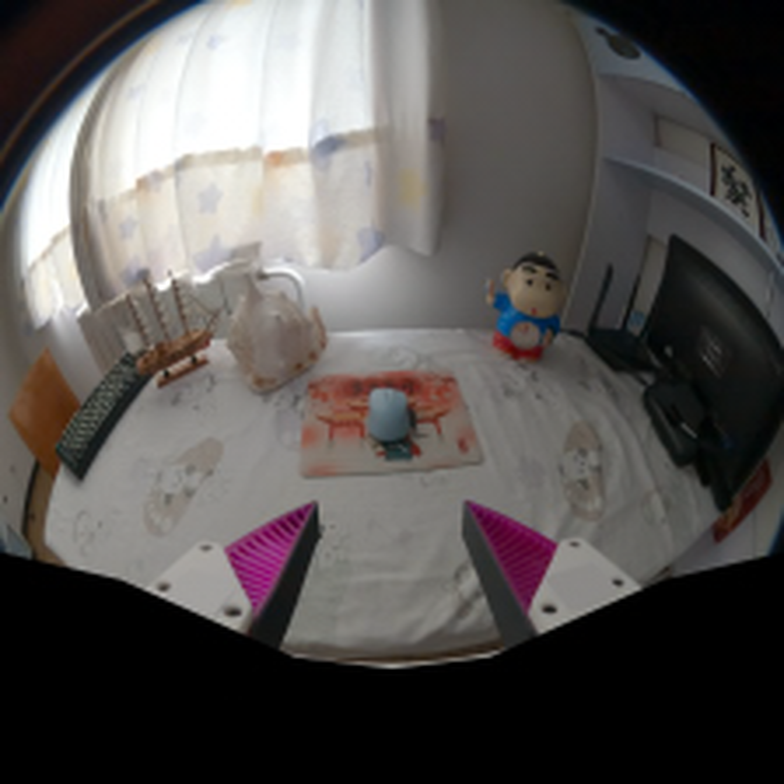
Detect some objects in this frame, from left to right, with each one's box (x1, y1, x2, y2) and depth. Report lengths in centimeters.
wooden model sailboat: [126, 273, 220, 388]; 48.3 cm
red mouse pad: [301, 371, 483, 476]; 44.3 cm
light blue computer mouse: [368, 388, 413, 441]; 43.4 cm
cartoon boy figurine: [486, 252, 564, 360]; 50.3 cm

